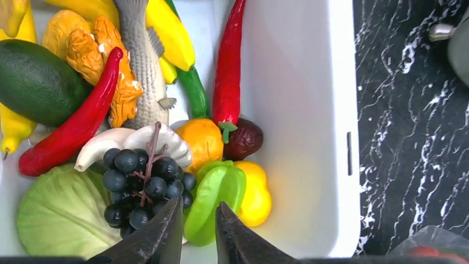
How far do I need to slide sideways to line up with the pale green cabbage seen at (64, 229)? Roughly is fine.
=> left: 0.11 m
aim check on the grey fish seen at (140, 39), tolerance 0.03 m
Yes or no?
=> no
Is the gripper currently to the right of the avocado seen at (34, 83), so that it must move left? Yes or no?
=> yes
distance from fingertips to the white tub seen at (298, 64)? Roughly is fine.
=> roughly 0.19 m
